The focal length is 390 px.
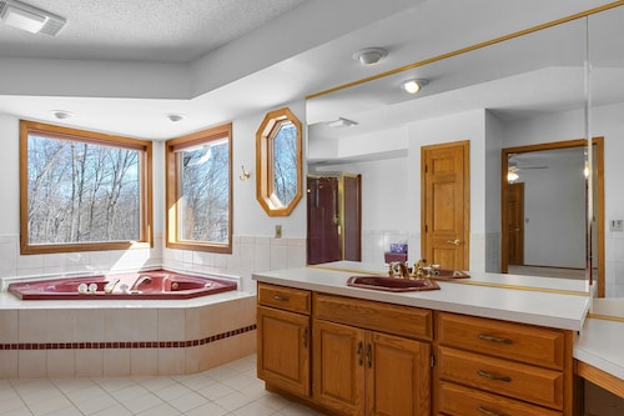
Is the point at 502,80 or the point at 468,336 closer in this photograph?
the point at 468,336

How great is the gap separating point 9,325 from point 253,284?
1.81m

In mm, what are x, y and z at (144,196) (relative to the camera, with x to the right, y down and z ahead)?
(-1910, -123, 4391)

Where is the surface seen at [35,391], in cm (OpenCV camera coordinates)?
(-180, 120, 244)

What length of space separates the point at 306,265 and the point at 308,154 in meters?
0.86

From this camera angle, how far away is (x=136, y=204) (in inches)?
171

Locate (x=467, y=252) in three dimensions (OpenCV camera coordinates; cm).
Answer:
(86, 25, 219)

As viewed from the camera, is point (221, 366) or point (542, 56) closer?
point (542, 56)

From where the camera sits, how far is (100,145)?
4077mm

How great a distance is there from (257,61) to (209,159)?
190cm

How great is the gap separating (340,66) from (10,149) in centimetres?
301

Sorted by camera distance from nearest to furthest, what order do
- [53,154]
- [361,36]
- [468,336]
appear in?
[468,336] → [361,36] → [53,154]

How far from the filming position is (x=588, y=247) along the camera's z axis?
190 cm

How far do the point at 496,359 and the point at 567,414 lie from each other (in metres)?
0.28

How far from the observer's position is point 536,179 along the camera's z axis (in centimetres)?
200

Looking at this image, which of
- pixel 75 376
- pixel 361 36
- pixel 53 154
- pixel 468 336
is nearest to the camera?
pixel 468 336

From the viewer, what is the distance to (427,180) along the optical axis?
2.31m

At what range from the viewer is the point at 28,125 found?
11.5 ft

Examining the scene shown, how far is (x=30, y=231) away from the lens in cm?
355

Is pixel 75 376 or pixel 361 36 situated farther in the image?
pixel 75 376

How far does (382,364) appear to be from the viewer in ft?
6.21

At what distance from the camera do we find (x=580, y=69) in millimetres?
1969

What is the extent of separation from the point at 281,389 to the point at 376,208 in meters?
1.29
